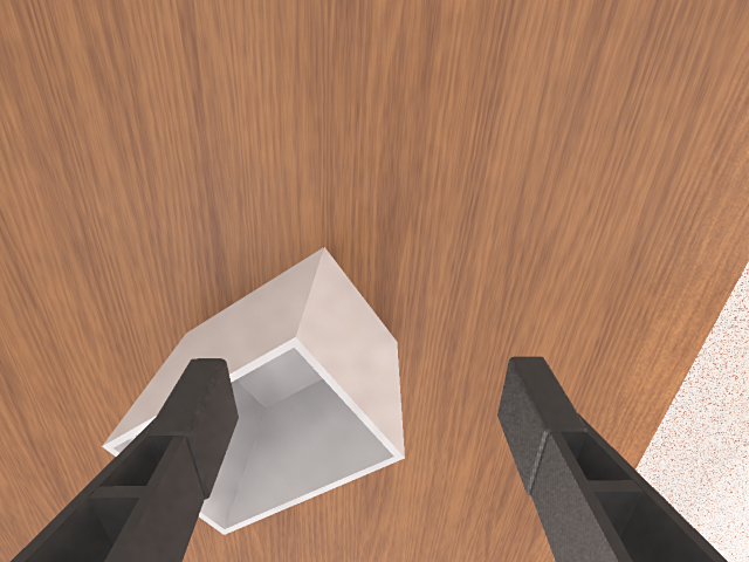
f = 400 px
[INFO] finger alignment to the bin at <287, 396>: left 5.0cm, down 10.4cm
[INFO] lateral correction for point <595, 21>: right
[INFO] fingertip plane to the bin: 10.4cm
[INFO] fingertips to point <335, 338> along approach axis: 5.1cm
[INFO] Tool tip up/down in camera frame to point <476, 177>: up
[INFO] left or right from the jaws to point <335, 338>: left
[INFO] gripper lateral delta to point <476, 177>: right 5.0cm
